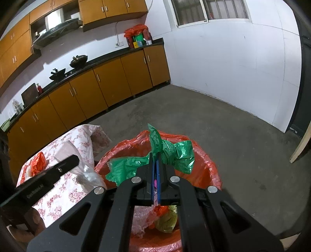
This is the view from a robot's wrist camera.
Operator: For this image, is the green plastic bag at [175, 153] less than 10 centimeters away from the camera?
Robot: no
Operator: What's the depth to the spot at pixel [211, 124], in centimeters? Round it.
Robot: 102 centimeters
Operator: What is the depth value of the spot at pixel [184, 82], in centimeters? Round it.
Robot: 173 centimeters
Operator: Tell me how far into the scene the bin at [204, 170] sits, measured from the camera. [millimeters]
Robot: 220 millimeters
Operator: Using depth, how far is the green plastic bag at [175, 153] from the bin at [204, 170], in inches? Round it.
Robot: 5 inches
